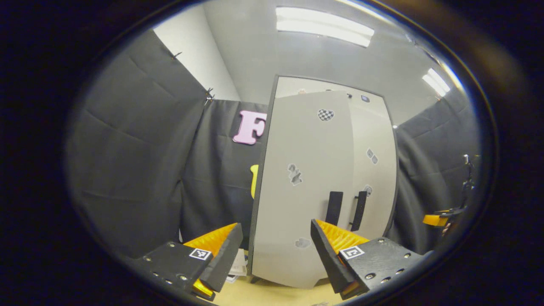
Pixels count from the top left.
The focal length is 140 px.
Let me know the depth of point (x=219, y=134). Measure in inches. about 40.6 in
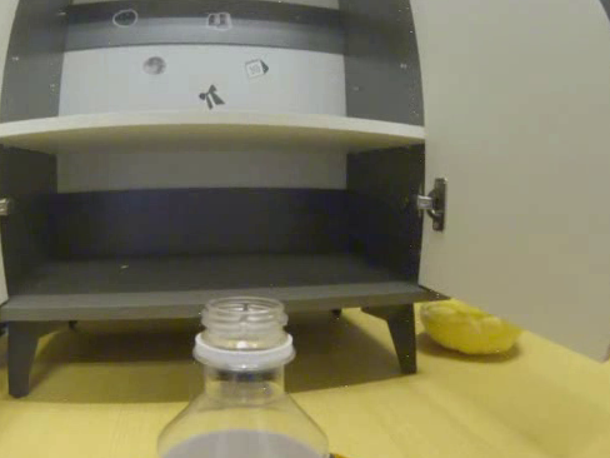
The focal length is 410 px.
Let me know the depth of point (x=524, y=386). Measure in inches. about 16.4 in
